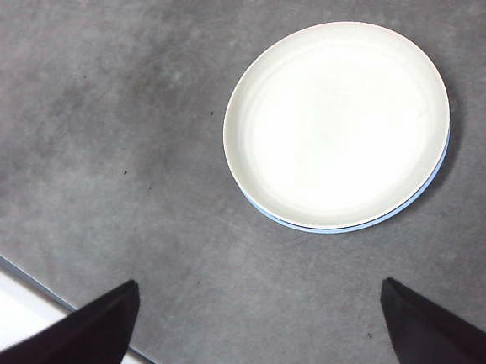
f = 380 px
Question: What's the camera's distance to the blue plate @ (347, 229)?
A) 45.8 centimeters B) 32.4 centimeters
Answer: B)

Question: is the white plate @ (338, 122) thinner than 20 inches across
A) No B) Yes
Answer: B)

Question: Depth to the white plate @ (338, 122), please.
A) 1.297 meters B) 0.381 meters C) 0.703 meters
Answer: B)

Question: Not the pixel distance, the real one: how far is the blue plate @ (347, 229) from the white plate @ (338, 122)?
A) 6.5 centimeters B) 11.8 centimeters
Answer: B)

